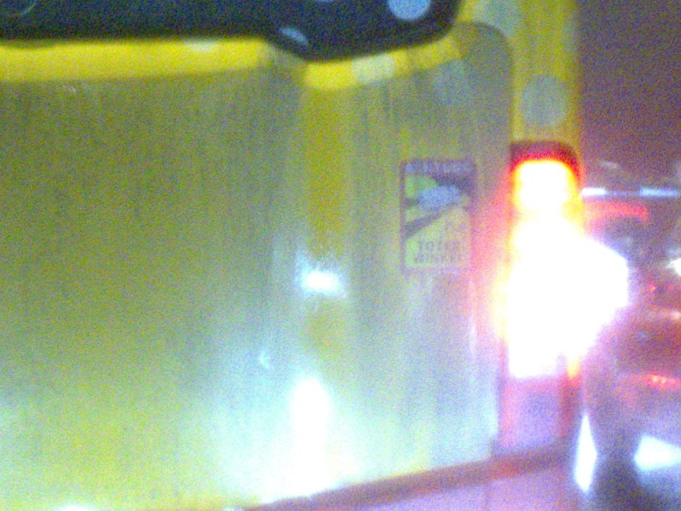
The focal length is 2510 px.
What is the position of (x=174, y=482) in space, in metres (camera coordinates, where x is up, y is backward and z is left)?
(-0.48, -5.36, 0.35)

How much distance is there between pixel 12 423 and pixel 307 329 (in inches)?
26.0

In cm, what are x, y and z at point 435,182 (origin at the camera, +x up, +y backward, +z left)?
(16, -542, -20)

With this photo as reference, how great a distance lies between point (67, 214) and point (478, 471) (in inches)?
40.9

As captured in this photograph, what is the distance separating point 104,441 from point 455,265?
0.84 m

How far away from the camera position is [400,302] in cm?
539

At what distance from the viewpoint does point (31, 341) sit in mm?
5330

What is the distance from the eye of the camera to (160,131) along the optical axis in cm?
534

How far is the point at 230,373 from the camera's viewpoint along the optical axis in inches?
211

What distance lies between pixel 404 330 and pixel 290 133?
489 millimetres

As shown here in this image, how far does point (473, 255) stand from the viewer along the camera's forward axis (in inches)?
213

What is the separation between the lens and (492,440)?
17.9ft

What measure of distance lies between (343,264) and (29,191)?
27.2 inches

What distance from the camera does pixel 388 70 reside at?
5.42 metres

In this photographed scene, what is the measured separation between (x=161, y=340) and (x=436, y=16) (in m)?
0.91

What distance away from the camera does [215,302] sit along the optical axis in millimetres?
5380

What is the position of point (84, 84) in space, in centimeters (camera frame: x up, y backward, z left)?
(36, -532, 54)

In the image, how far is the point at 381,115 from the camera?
537cm
